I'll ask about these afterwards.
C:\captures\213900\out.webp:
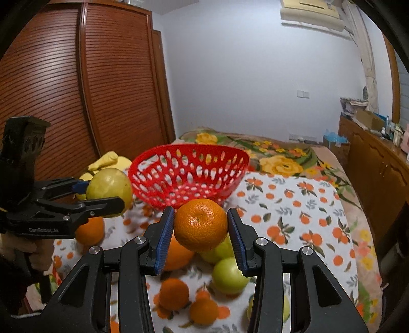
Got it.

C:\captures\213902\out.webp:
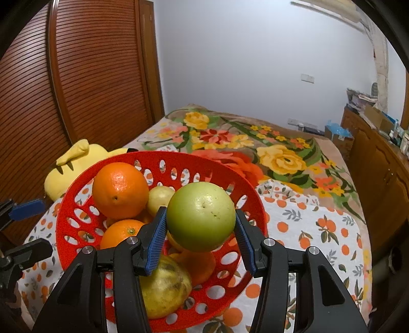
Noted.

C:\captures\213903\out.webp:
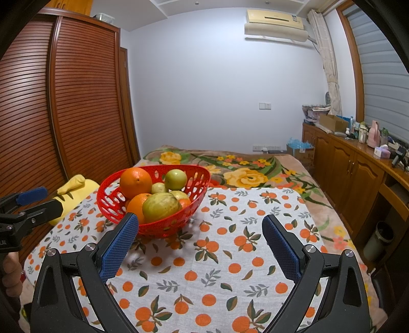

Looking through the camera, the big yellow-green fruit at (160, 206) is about 22.8 cm away.
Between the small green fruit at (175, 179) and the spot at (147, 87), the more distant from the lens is the spot at (147, 87).
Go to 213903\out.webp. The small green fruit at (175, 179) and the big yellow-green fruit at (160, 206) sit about 13.4 cm from each other.
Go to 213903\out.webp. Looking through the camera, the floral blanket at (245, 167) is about 122.0 cm away.
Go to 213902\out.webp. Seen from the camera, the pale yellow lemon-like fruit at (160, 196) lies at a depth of 20.4 cm.
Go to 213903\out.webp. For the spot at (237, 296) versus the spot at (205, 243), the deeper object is the spot at (205, 243).
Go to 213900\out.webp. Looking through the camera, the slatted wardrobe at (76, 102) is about 65.1 cm away.
